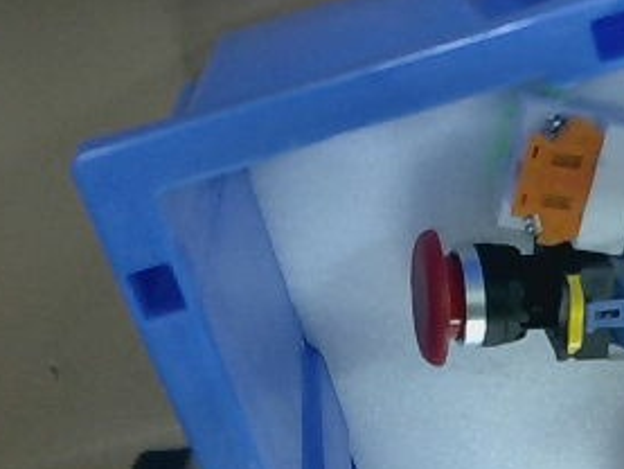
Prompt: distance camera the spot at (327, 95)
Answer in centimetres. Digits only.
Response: 16

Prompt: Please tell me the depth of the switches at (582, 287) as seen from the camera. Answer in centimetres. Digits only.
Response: 25

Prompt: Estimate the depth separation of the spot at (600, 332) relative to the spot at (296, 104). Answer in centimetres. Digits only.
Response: 9

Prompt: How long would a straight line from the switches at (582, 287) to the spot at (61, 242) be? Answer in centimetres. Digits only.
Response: 15

